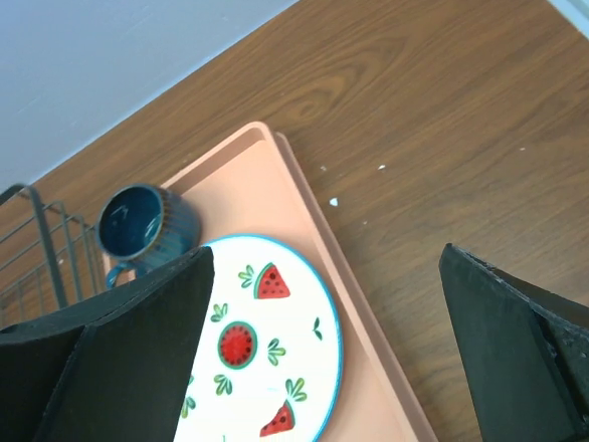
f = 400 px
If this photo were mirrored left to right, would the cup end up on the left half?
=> No.
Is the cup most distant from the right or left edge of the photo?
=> Right.
